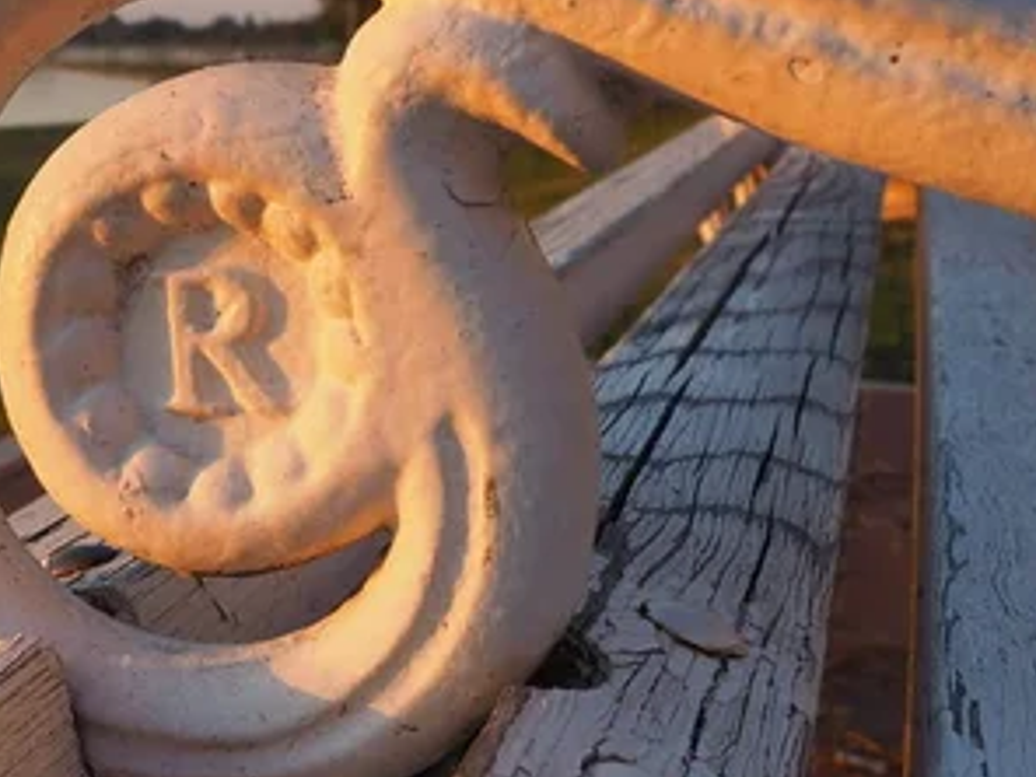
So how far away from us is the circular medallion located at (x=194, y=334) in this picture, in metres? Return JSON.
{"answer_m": 0.554}
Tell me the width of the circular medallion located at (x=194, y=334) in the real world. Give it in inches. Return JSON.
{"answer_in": 3.0}
